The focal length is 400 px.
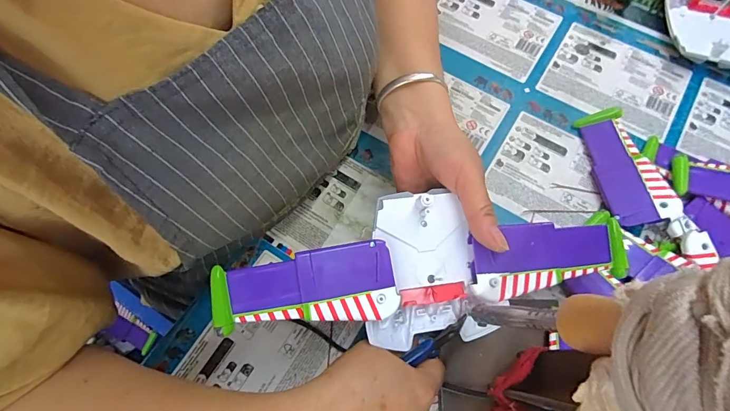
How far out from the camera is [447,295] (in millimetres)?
292

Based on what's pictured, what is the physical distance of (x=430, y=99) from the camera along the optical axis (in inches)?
12.37

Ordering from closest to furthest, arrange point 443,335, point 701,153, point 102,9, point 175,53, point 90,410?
point 102,9, point 175,53, point 90,410, point 443,335, point 701,153

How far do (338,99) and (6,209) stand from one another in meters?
0.20

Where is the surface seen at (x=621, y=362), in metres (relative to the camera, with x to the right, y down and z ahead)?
(0.073, 0.045, 0.113)

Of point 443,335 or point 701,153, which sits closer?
point 443,335

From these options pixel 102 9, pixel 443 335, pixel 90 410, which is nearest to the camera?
pixel 102 9

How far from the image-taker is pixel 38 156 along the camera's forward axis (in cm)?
17.8

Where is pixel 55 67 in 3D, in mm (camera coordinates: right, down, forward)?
(-130, -58, 167)

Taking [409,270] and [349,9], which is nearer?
[349,9]

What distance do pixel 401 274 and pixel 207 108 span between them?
16.8 centimetres

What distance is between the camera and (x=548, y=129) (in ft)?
1.33

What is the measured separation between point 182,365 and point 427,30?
1.151 feet

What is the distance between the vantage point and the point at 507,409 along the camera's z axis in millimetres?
271

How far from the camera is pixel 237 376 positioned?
32.2 centimetres

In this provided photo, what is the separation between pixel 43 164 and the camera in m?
0.18

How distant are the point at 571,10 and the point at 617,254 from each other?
12.15 inches

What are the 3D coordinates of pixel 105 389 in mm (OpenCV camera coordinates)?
(-151, 107, 232)

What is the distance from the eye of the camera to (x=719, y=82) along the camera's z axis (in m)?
0.42

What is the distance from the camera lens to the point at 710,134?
39.7cm

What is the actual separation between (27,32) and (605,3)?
1.769 feet

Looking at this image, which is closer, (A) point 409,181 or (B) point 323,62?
(B) point 323,62

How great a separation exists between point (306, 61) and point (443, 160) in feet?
0.39
